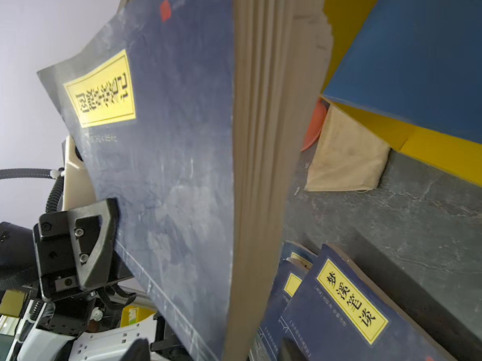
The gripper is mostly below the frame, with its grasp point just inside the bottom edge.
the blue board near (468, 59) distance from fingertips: 21.1 cm
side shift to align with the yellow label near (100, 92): left: 6.1 cm
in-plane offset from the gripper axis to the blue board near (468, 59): right: 15.5 cm and up: 8.5 cm
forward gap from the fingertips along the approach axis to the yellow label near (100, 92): 10.0 cm
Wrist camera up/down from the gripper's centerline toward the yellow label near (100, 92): up
